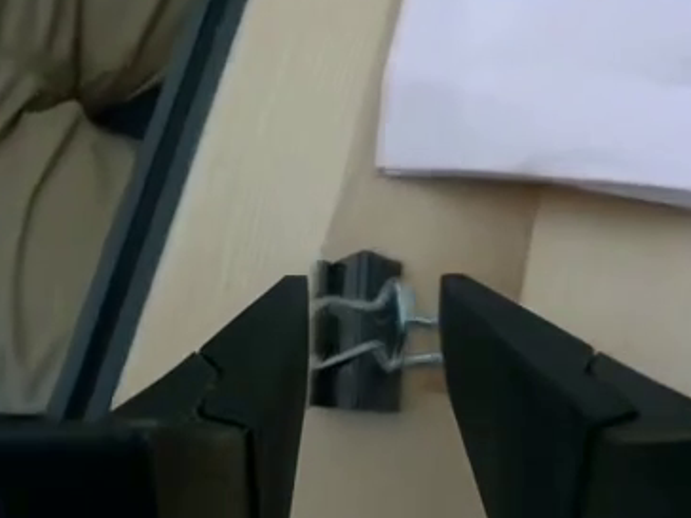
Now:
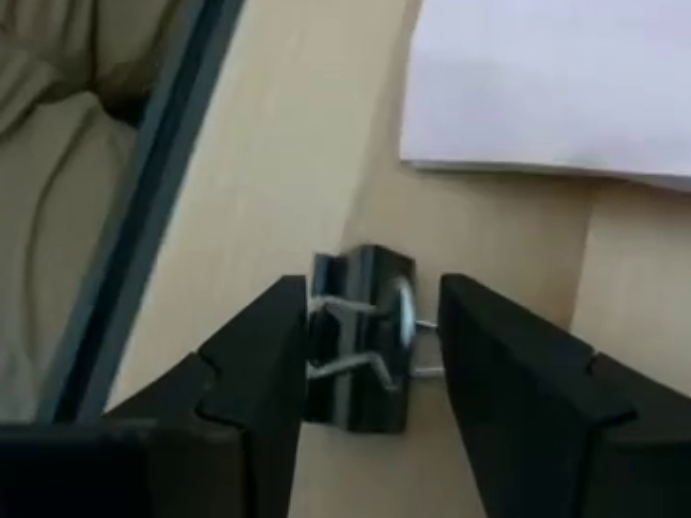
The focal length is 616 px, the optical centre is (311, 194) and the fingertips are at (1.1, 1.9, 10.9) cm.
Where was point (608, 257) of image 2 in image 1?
[549, 252]
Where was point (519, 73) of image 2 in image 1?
[477, 94]
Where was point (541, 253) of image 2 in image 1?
[494, 250]
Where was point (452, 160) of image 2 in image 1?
[422, 168]
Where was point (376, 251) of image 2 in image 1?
[370, 256]
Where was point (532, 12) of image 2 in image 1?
[488, 42]
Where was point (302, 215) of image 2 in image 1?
[294, 220]
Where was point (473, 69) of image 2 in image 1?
[440, 90]
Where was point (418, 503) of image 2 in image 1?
[411, 473]
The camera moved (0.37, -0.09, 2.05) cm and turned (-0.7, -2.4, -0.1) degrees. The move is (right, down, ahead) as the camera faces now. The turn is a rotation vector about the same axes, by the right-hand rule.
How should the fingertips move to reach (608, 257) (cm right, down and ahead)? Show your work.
In image 1: (549, 252)
Lens distortion: small
Without the rotation = (549, 252) rotated by (0.7, 2.4, 0.1) degrees = (579, 246)
Shift in x = 579 - 608 = -29 px
Pixels from centre = 579 - 311 = 268 px
Depth = (focal length × move right - pixels from centre × move ahead) / shift = (616 × 0.37 - 268 × 2.05) / (-29) = (227.92 - 549.4) / (-29) = -321.48 / (-29) = 11.1 cm
Right of the camera = (x - centre x) × depth / focal length = (608 - 311) × 11.1 / 616 = 5.4 cm
Down from the camera = (y - centre y) × depth / focal length = (257 - 194) × 11.1 / 616 = 1.1 cm
Offset = (right, down, depth) - fingertips = (5.4, 1.1, 11.1) - (1.1, 1.9, 10.9) = (4.3, -0.8, 0.2) cm
Would the fingertips close on that exact spot? maybe
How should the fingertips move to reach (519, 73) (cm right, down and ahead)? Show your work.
In image 1: (477, 94)
Lens distortion: small
Without the rotation = (477, 94) rotated by (0.7, 2.4, 0.1) degrees = (506, 85)
Shift in x = 506 - 519 = -13 px
Pixels from centre = 506 - 311 = 195 px
Depth = (focal length × move right - pixels from centre × move ahead) / shift = (616 × 0.37 - 195 × 2.05) / (-13) = (227.92 - 399.75) / (-13) = -171.83 / (-13) = 13.2 cm
Right of the camera = (x - centre x) × depth / focal length = (519 - 311) × 13.2 / 616 = 4.5 cm
Down from the camera = (y - centre y) × depth / focal length = (73 - 194) × 13.2 / 616 = -2.6 cm
Offset = (right, down, depth) - fingertips = (4.5, -2.6, 13.2) - (1.1, 1.9, 10.9) = (3.4, -4.5, 2.3) cm
Would the fingertips close on that exact spot? no
